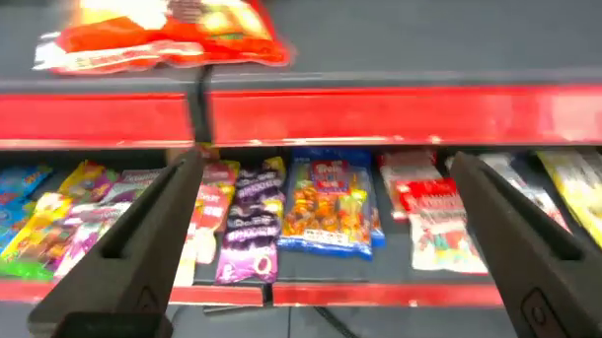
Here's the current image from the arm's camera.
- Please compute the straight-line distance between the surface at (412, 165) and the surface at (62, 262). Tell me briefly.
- 547 mm or so.
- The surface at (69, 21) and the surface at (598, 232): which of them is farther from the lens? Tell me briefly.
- My answer is the surface at (598, 232).
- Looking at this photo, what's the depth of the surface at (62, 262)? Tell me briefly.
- The depth is 457 mm.
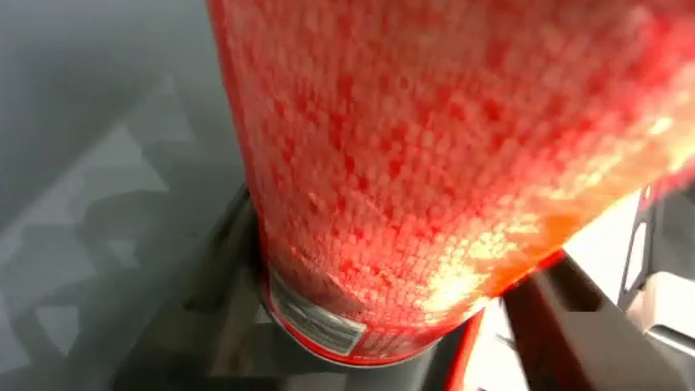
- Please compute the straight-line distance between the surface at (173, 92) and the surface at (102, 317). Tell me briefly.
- 91 mm or so.
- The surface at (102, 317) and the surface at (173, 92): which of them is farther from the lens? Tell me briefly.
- My answer is the surface at (173, 92).
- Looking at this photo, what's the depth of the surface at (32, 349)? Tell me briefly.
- The depth is 118 mm.
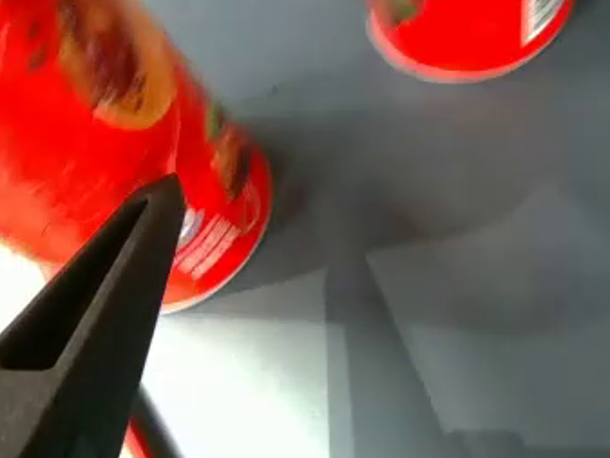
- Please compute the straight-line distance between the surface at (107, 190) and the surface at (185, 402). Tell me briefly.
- 78 mm or so.
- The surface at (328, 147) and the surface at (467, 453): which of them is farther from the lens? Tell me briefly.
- My answer is the surface at (328, 147).
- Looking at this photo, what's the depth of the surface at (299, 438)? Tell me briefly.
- The depth is 166 mm.
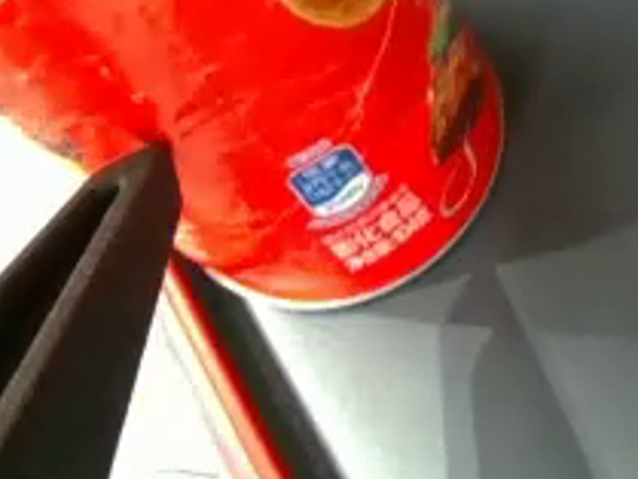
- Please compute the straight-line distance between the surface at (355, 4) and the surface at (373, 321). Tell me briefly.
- 75 mm or so.
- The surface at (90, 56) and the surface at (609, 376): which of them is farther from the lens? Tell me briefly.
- My answer is the surface at (609, 376).
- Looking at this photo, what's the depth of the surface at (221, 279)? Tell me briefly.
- The depth is 191 mm.
